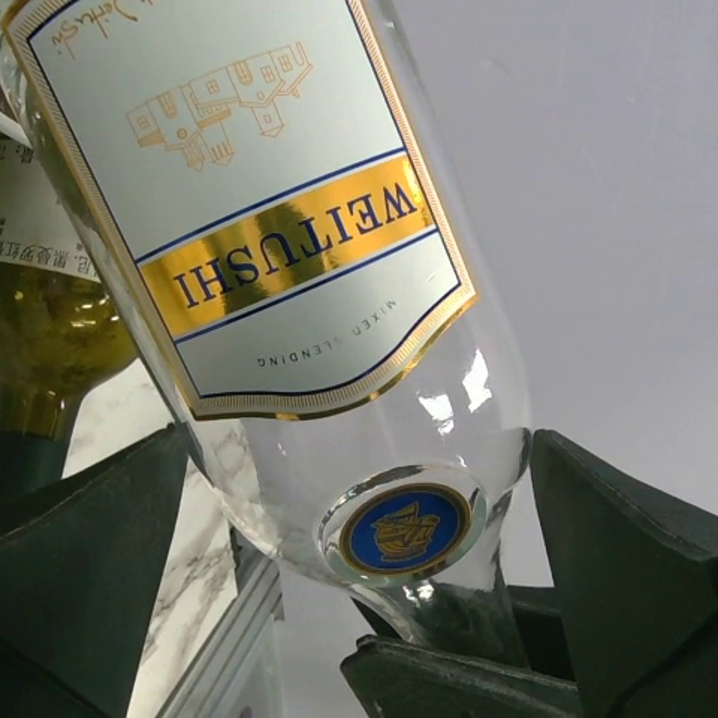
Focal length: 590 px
Should the gripper move right or left so that it ends up closer to the wine bottle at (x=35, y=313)? Answer: Left.
For the white label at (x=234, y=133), the stationary target, which direction must the wine bottle be moved horizontally in the image? Answer: Right.
To land on the wine bottle, should the white label move up or down on screen? Answer: Down.
Destination is the wine bottle. Moving the white label there: closer to the camera or farther from the camera? Answer: Farther.
